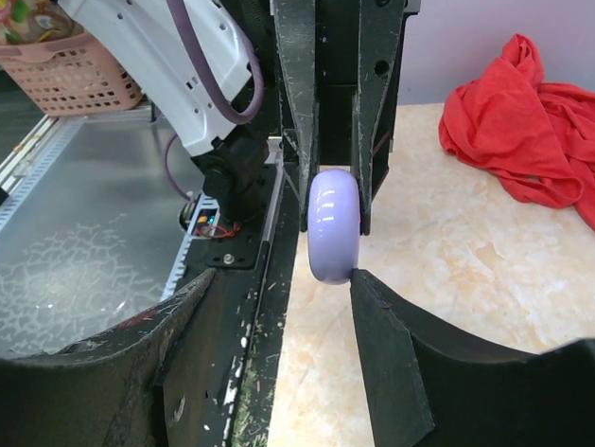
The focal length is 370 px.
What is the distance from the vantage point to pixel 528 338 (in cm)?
38.5

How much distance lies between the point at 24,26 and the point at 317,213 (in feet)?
2.573

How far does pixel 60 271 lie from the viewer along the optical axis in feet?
1.756

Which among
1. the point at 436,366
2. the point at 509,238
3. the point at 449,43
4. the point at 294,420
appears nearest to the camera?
the point at 436,366

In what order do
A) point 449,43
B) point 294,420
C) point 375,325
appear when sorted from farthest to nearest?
point 449,43
point 294,420
point 375,325

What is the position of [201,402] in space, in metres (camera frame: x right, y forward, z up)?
(-0.031, 0.116, -0.056)

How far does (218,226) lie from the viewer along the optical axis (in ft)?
1.759

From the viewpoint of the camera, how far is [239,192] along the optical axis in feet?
1.590

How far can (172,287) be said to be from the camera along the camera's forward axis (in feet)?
1.609

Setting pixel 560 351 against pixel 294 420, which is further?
pixel 294 420

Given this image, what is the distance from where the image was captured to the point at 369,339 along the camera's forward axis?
11.5cm

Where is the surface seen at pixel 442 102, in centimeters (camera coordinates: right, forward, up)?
(27.3, 69.7, 22.8)

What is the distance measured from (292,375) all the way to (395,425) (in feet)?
1.088

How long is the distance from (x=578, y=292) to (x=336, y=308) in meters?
0.271

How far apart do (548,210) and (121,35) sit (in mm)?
541

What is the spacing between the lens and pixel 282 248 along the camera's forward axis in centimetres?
51.4

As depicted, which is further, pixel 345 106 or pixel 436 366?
pixel 345 106

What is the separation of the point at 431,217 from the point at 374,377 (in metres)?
0.430

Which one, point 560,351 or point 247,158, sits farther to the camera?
point 247,158

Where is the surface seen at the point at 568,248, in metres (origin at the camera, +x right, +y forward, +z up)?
(0.327, 0.443, -0.030)

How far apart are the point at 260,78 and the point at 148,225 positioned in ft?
1.155

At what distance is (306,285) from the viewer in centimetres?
46.8

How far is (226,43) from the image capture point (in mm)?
303
